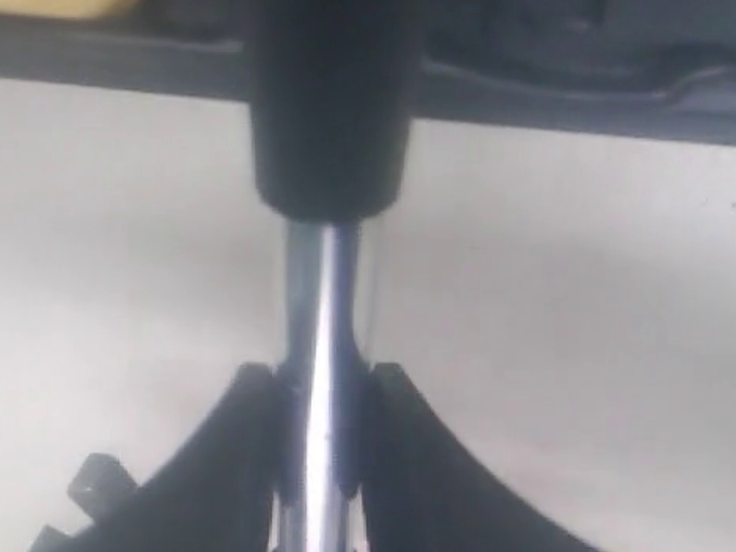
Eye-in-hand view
farther object (point x=496, y=112 | point x=25, y=406): point x=25, y=406
proximity winner point x=63, y=32 vs point x=143, y=131: point x=63, y=32
camera-to-point x=54, y=239 distance (mm): 199
